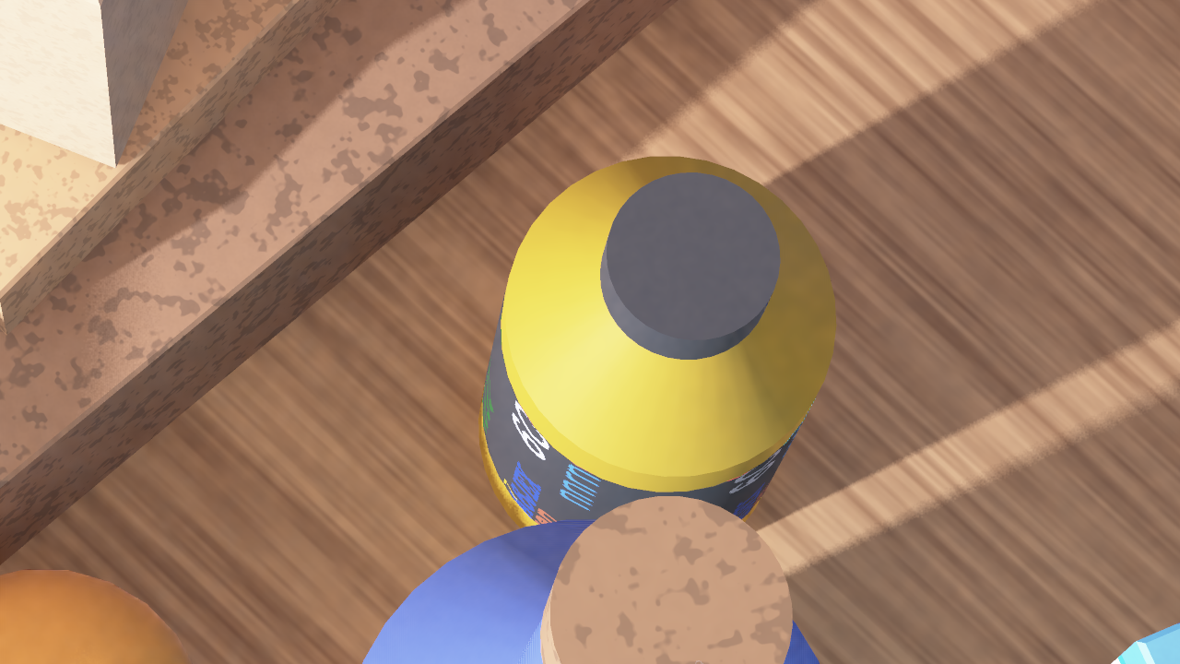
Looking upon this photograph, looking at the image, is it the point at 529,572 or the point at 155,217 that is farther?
the point at 155,217

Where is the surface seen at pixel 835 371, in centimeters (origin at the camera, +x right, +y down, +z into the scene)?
(5.0, 0.8, 82.7)

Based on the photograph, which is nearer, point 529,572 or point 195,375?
point 529,572

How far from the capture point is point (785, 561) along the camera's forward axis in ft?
2.677

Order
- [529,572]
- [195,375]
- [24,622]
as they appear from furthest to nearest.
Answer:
[195,375]
[24,622]
[529,572]

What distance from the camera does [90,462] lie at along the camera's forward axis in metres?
0.788

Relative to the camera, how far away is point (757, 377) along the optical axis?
2.370 feet

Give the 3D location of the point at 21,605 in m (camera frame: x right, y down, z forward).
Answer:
(-0.104, 0.050, 0.749)

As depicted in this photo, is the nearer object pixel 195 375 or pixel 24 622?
pixel 24 622

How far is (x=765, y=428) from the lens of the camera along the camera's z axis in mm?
730

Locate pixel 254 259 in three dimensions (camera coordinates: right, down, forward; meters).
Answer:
(-0.063, -0.014, 0.764)

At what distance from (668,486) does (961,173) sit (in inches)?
5.28

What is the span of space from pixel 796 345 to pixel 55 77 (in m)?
0.139

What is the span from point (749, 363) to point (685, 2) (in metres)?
0.146

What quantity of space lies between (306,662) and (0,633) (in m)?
0.078

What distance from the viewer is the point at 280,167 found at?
0.770 m

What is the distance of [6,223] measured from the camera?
73.5cm

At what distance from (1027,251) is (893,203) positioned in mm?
29

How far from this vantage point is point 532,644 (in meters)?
0.539

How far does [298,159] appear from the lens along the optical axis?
770 millimetres

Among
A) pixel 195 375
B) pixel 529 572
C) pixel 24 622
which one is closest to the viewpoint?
pixel 529 572

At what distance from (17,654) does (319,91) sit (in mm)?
121

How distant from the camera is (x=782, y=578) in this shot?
0.506 metres
